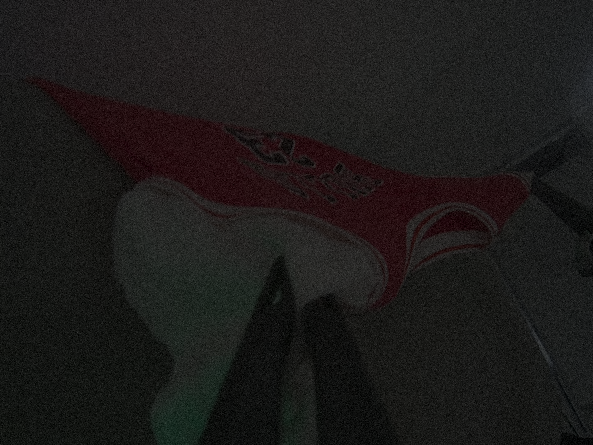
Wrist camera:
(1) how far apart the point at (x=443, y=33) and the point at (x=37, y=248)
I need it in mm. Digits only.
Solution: 499
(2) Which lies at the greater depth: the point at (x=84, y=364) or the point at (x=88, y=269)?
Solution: point at (x=88, y=269)
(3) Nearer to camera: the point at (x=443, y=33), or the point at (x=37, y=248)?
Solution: point at (x=37, y=248)
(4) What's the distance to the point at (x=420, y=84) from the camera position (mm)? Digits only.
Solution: 477
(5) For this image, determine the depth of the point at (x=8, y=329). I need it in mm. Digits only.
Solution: 132
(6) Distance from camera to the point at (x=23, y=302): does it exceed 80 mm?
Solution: yes
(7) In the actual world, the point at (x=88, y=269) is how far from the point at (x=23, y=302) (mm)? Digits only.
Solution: 31
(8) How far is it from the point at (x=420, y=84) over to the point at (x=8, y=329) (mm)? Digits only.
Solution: 548
